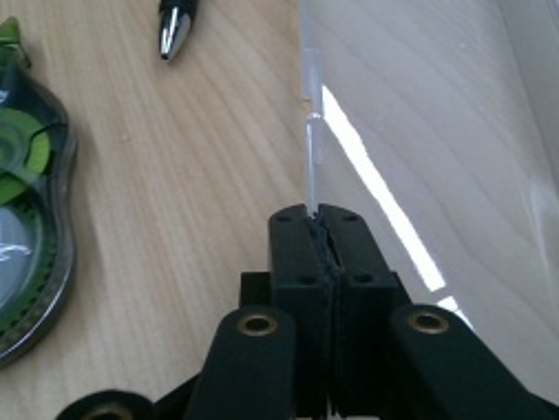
Input: Verify: the surface at (93,368) has smaller depth from the camera than the surface at (195,124). Answer yes or no.
Output: yes
Input: Along the viewing direction, how far away is the surface at (195,18), in inches? Round it. Number only.
Output: 6
Input: What's the distance to the surface at (89,228) from the camera position, in inches? Round it. Number only.
Output: 5
Input: Distance, the surface at (89,228) to the surface at (398,105), in inches? Round it. Number only.
Output: 4
Input: Quick one: depth of the surface at (398,105), in inches? Round it. Number only.
Output: 6
Input: What's the camera's distance to the surface at (9,191), in inches? Round it. Number only.
Output: 4
Input: Looking at this photo, what's the depth of the surface at (118,202), in inches? Round it. Number only.
Output: 5
